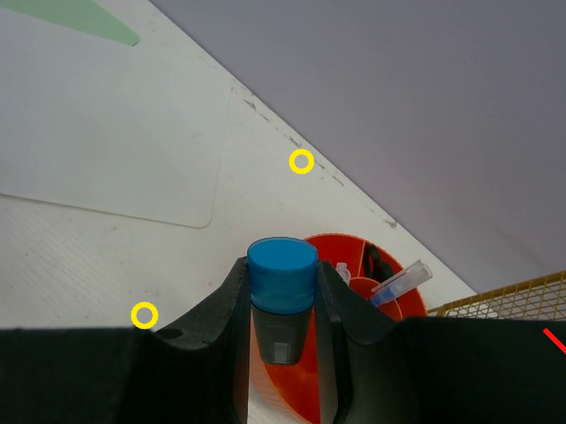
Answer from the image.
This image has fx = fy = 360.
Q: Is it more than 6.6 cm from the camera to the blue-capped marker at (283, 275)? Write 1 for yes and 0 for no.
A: 1
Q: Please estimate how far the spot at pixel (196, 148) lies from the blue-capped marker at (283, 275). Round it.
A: 30 cm
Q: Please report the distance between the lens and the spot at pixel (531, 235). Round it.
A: 34 cm
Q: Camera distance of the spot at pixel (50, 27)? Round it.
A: 40 cm
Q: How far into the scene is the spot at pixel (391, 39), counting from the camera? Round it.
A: 31 cm
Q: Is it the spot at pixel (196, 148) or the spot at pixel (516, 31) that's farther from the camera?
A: the spot at pixel (196, 148)
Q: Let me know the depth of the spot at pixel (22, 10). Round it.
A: 40 cm
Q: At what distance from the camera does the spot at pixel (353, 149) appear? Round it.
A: 42 cm
